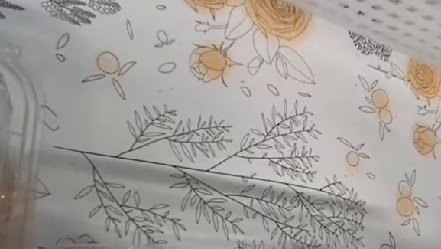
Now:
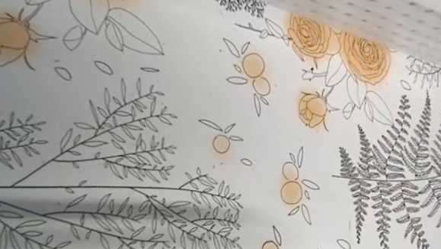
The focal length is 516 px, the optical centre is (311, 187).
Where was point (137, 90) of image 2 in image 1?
[294, 109]
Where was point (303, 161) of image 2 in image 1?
[415, 181]
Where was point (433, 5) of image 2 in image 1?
out of view
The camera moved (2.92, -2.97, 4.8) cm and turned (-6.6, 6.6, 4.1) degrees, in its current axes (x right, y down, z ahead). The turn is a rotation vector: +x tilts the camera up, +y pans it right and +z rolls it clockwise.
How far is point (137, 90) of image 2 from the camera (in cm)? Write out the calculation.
In image 1: (294, 109)
Lens distortion: small, but non-square pixels can throw off triangulation
Depth ≈ 21.5 cm
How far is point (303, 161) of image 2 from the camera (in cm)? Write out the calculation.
In image 1: (415, 181)
Lens distortion: small
With the camera's turn undone = (415, 181) rotated by (6.6, -6.6, -4.1) degrees = (352, 116)
Disparity in x = 352 − 303 = 49 px
Pixels from centre = 352 − 311 = 41 px
Depth = (focal length × move right − pixels from centre × move ahead) / disparity = (516 × 2.92 − 41 × 4.8) / 49 = (1506.72 − 196.8) / 49 = 1309.92 / 49 = 26.7 cm
